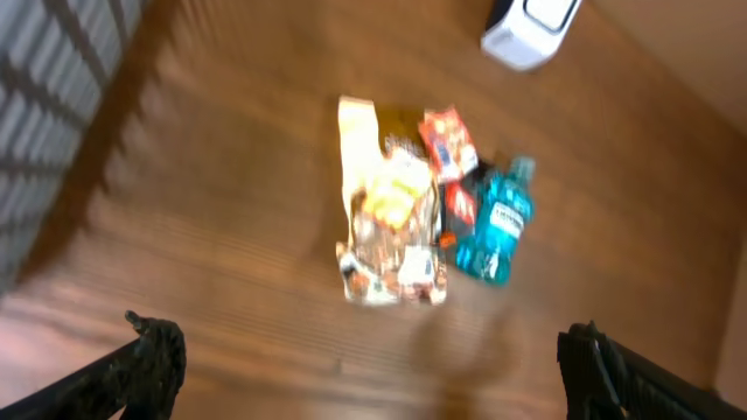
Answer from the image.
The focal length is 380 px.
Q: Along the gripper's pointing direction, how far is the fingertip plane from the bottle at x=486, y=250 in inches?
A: That'd be 13.2 in.
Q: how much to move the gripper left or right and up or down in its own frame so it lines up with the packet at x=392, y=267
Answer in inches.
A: To line the gripper up with the packet at x=392, y=267 in its own frame, it should move 0.8 in to the right and 6.8 in down.
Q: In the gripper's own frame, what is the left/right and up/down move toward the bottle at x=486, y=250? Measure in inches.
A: Shift 5.5 in to the right and 7.2 in down.
